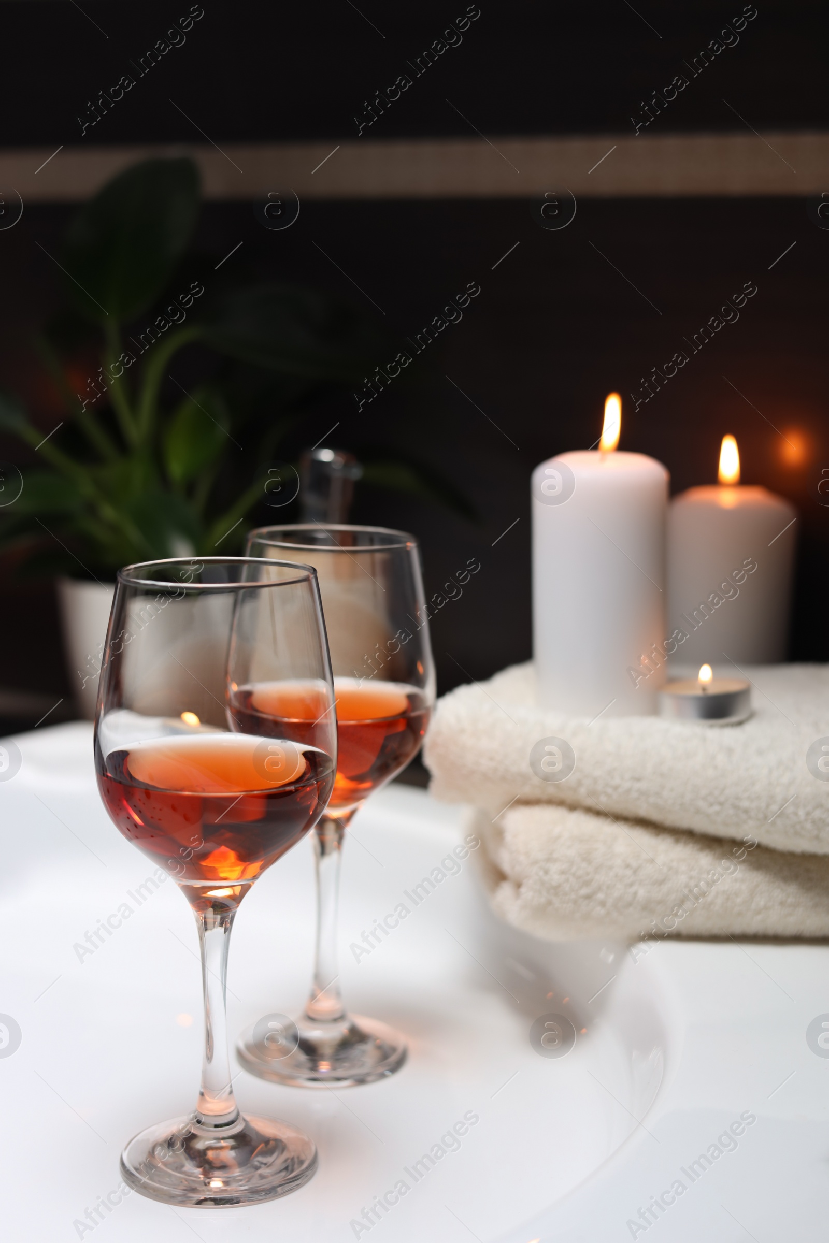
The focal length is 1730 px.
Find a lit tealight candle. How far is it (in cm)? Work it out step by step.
Position in the image: (706, 700)
Edges: (659, 700), (749, 699)
Span in pixels = √((749 - 659)² + (700 - 699)²) = 90 px
True span ≈ 3.7 cm
Distance from the camera = focal length × true span / span in pixels = 1730 × 3.7 / 90 = 71.1 cm
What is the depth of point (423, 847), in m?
0.781
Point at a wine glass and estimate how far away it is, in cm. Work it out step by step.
Position in the image: (214, 815)
Edges: (209, 557), (219, 1203)
Span in pixels = √((219 - 209)² + (1203 - 557)²) = 646 px
True span ≈ 21.7 cm
Distance from the camera = focal length × true span / span in pixels = 1730 × 21.7 / 646 = 58.1 cm
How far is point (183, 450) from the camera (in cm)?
108.0
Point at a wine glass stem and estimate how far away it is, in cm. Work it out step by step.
Position in the image: (214, 1021)
Edges: (214, 906), (216, 1128)
Span in pixels = √((216 - 214)² + (1128 - 906)²) = 222 px
True span ≈ 7.6 cm
Distance from the camera = focal length × true span / span in pixels = 1730 × 7.6 / 222 = 59.2 cm
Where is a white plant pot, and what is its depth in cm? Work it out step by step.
Position in the image: (85, 637)
Edges: (83, 581), (87, 720)
Span in pixels = √((87 - 83)² + (720 - 581)²) = 139 px
True span ≈ 8.6 cm
Distance from the camera = focal length × true span / span in pixels = 1730 × 8.6 / 139 = 107.0 cm
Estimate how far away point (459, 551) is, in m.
0.982
